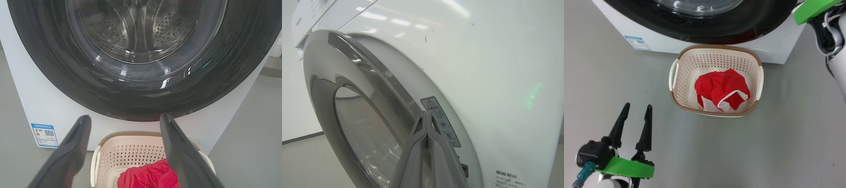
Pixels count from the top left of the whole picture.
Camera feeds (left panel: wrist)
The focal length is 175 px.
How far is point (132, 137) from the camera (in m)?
0.523
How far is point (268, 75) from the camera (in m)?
1.331
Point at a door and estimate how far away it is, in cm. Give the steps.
Location: (254, 55)
Edge pixels: (23, 44), (272, 44)
Apparent span = 272 - 23 = 249 px
Actual span ≈ 47.7 cm
Distance from the camera = focal length · actual span / apparent span = 175 · 47.7 / 249 = 33.5 cm
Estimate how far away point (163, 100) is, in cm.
42.4
